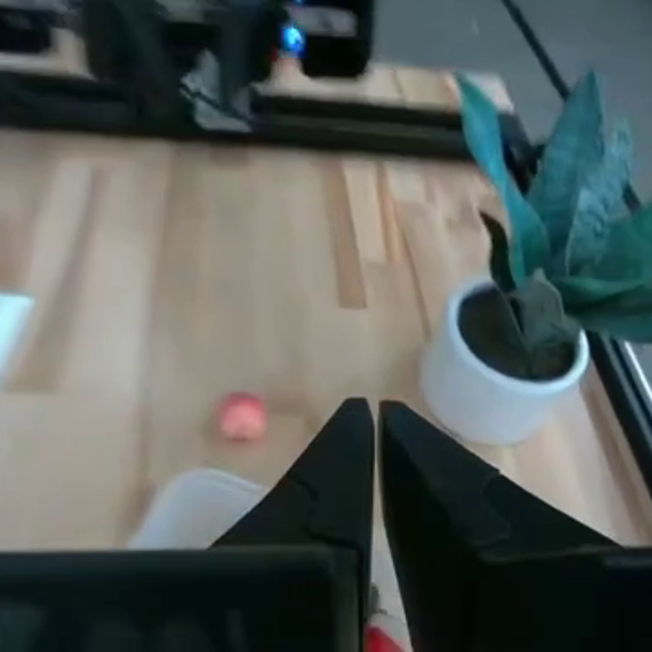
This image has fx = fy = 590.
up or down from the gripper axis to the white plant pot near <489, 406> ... down
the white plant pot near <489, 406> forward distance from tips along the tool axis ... 24.9 cm
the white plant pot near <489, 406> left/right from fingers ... 9.3 cm right
